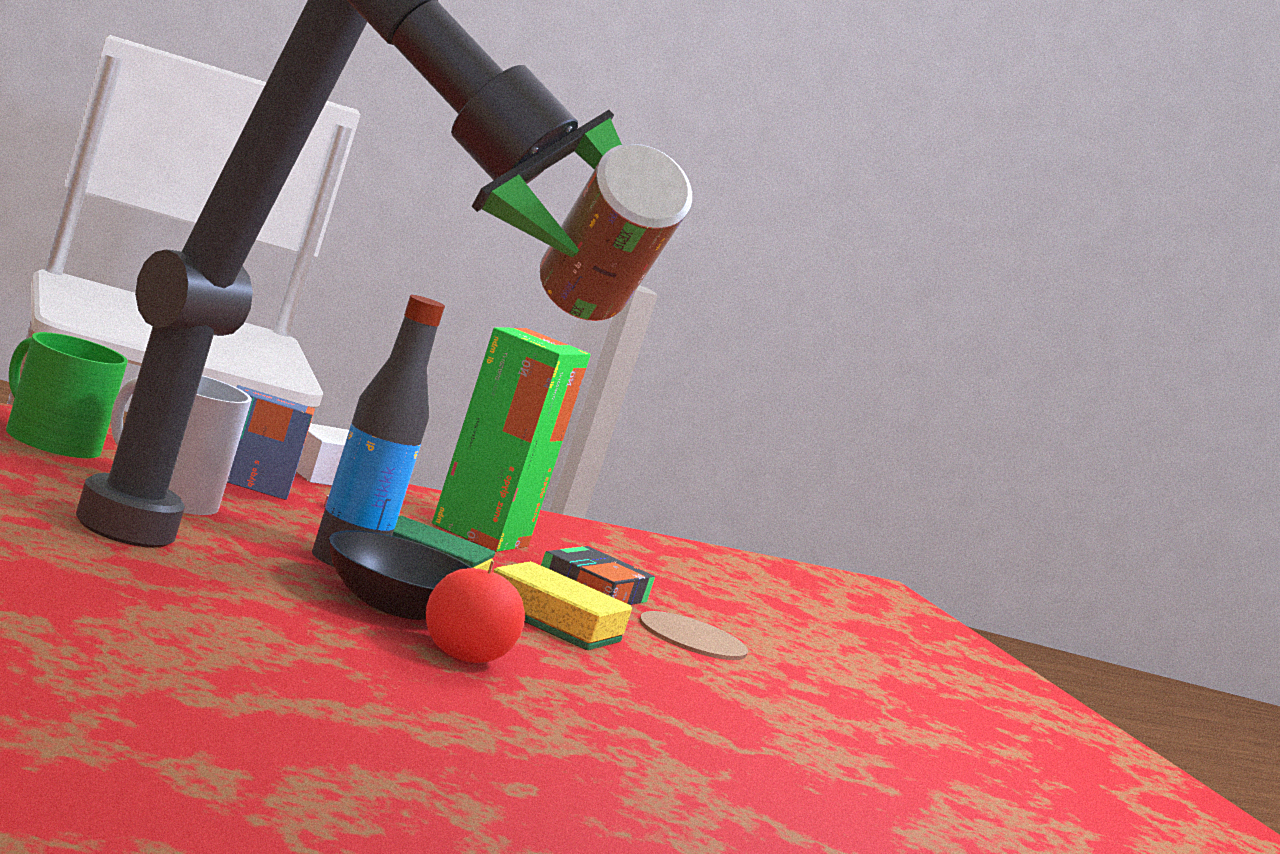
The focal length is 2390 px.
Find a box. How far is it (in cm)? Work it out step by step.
Position in the image: (510, 438)
Opposite edges: (463, 424), (557, 455)
Size in the image = sqrt((557 - 463)^2 + (455 - 424)^2) = 99 px
Real size ≈ 9.2 cm
Distance from the camera = focal length * real size / size in the image = 2390 * 9.2 / 99 = 222.1 cm
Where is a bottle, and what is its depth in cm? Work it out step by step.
Position in the image: (384, 435)
Opposite edges: (355, 530), (427, 298)
Size in the image = sqrt((427 - 355)^2 + (530 - 298)^2) = 243 px
Real size ≈ 20.0 cm
Distance from the camera = focal length * real size / size in the image = 2390 * 20.0 / 243 = 196.7 cm
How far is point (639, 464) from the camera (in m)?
5.408
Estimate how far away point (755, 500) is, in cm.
549.9
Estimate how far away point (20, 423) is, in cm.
203.7
